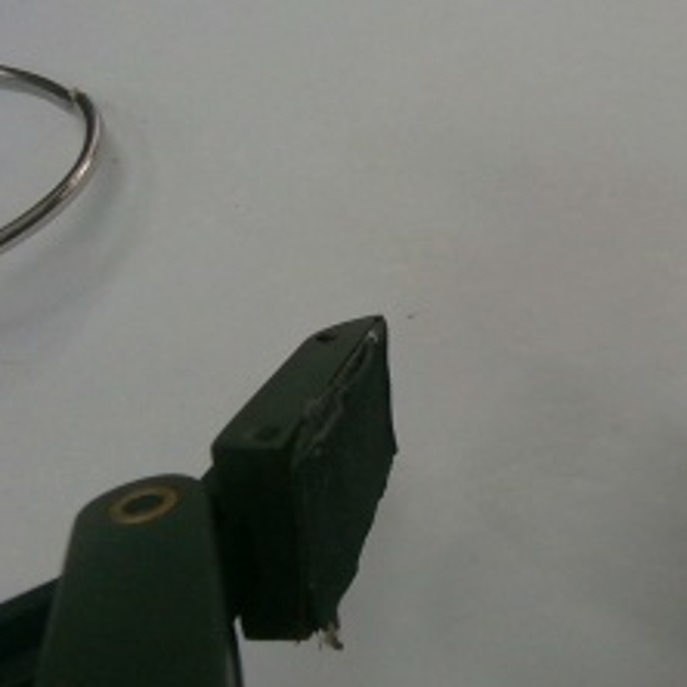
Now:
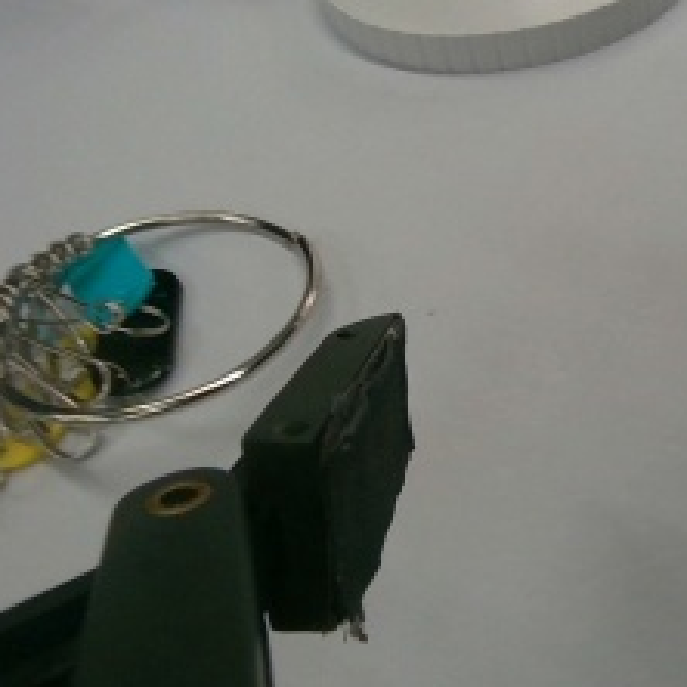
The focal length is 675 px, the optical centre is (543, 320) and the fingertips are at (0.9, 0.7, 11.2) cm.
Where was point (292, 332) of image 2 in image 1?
[57, 204]
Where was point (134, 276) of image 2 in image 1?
out of view
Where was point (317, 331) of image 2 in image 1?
[97, 208]
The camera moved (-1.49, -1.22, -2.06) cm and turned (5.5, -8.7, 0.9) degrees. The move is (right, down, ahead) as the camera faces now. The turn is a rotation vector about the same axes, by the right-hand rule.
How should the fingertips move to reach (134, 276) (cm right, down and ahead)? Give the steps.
Same point in image 1: out of view, so can't triangulate
Depth ≈ 19.7 cm
Right of the camera = (x − centre x) × depth / focal length = (134 − 543) × 19.7 / 675 = -11.9 cm
Down from the camera = (y − centre y) × depth / focal length = (276 − 320) × 19.7 / 675 = -1.3 cm
From the fingertips = (right, down, depth) − fingertips = (-11.9, -1.3, 19.7) − (0.9, 0.7, 11.2) = (-12.8, -2.0, 8.5) cm
Would the fingertips close on that exact spot? no
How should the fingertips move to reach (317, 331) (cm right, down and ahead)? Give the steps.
Same point in image 1: (97, 208)
Lens distortion: small
Without the rotation = (97, 208) rotated by (-5.5, 8.7, -0.9) degrees = (234, 286)
Parallax in x = 234 − 317 = -83 px
Pixels from centre = 234 − 543 = -309 px
Depth = (focal length × move right − pixels from centre × move ahead) / parallax = (675 × (-1.49) − (-309) × (-2.06)) / (-83) = (-1005.75 − 636.54) / (-83) = -1642.29 / (-83) = 19.8 cm
Right of the camera = (x − centre x) × depth / focal length = (317 − 543) × 19.8 / 675 = -6.6 cm
Down from the camera = (y − centre y) × depth / focal length = (331 − 320) × 19.8 / 675 = 0.3 cm
From the fingertips = (right, down, depth) − fingertips = (-6.6, 0.3, 19.8) − (0.9, 0.7, 11.2) = (-7.5, -0.4, 8.6) cm
Would the fingertips close on that exact spot? no
